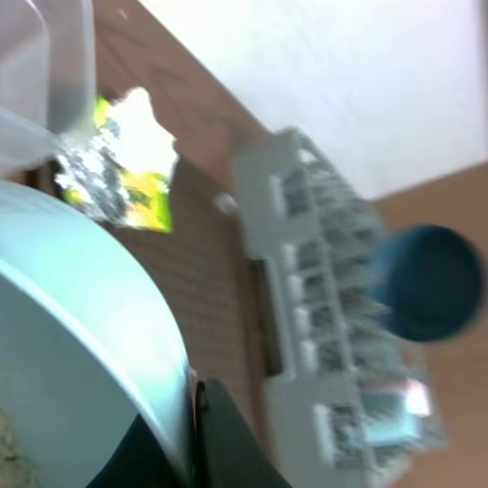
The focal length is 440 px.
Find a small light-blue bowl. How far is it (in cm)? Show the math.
Position in the image: (427, 263)
Endpoints: (408, 229), (449, 336)
Span in the image = √((449 - 408)² + (336 - 229)²) = 115 px
Real span ≈ 19.4 cm
Depth = focal length · real span / span in the image = 440 · 19.4 / 115 = 74.2 cm
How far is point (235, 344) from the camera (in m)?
0.480
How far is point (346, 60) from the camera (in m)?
0.669
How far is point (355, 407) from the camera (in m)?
0.463
